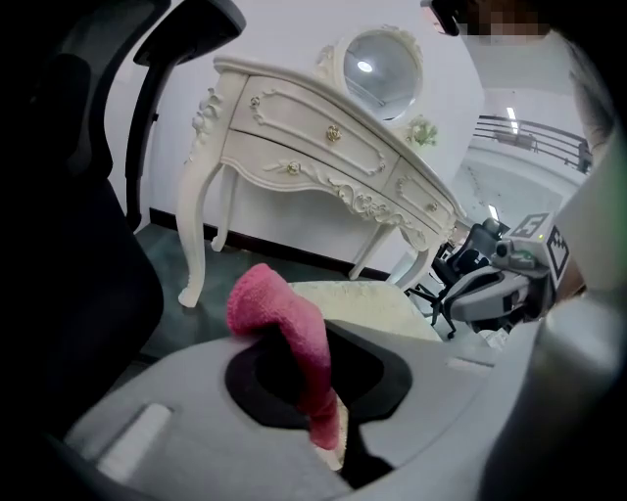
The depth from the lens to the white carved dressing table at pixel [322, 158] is 30cm.
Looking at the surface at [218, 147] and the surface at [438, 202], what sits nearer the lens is the surface at [218, 147].
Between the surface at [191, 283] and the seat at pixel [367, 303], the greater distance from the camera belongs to the surface at [191, 283].
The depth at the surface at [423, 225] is 47cm.
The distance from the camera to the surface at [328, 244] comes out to 100cm.
